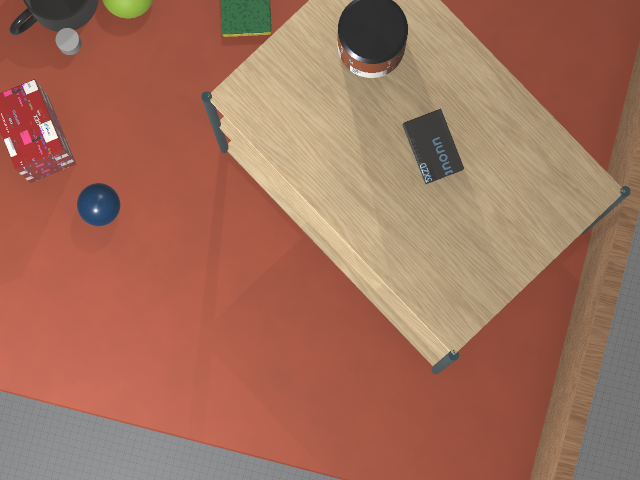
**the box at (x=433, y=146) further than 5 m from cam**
no

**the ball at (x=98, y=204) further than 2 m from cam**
yes

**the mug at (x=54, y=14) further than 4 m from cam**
no

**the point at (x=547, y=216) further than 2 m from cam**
yes

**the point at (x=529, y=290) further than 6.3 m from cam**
no

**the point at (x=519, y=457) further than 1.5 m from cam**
yes

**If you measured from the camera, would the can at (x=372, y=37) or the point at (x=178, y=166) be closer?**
the can at (x=372, y=37)

